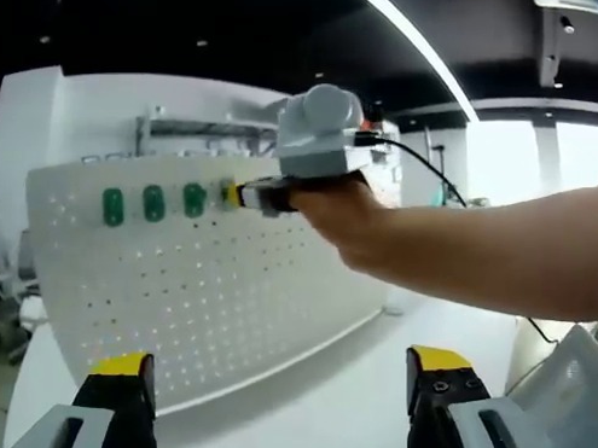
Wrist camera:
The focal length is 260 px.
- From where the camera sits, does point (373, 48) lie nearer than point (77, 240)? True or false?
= false
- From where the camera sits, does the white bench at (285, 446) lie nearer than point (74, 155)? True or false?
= true
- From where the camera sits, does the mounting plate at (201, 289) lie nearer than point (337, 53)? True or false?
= true
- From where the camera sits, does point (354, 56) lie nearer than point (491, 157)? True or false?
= true
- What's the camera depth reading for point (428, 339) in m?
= 0.48
